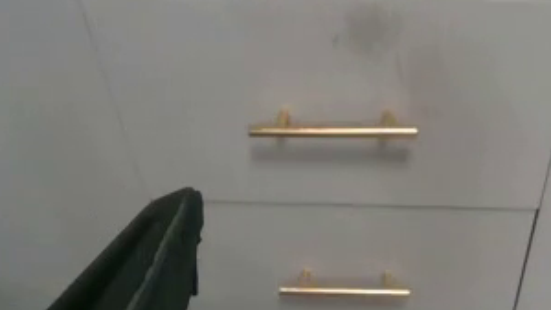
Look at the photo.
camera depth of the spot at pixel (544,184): 21.2 inches.
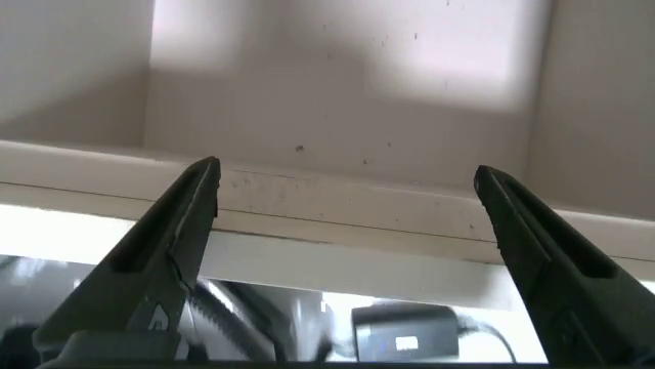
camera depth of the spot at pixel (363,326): 24.8 inches.
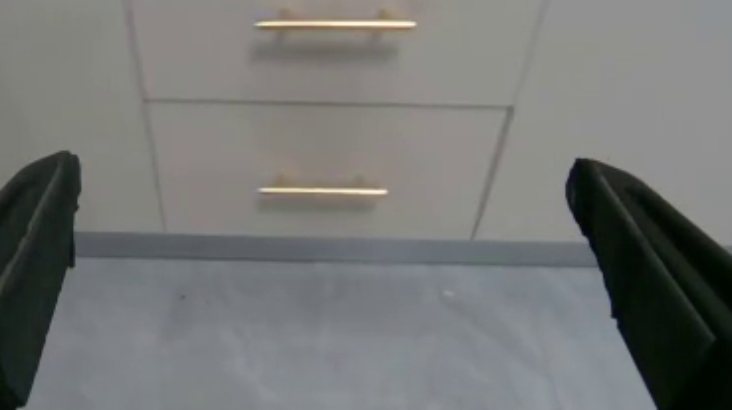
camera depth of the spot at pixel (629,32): 26.3 inches.
